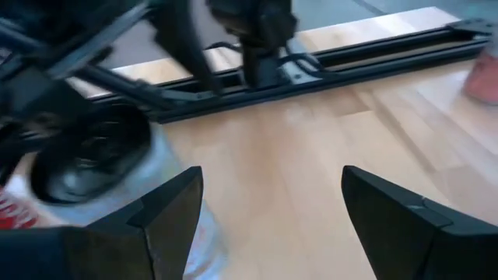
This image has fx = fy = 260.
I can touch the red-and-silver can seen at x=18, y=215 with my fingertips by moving 22.9 centimetres to the left, 9.5 centimetres down and 10.2 centimetres forward.
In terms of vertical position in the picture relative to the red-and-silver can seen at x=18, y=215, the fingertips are further up.
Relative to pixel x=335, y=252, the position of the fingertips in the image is higher.
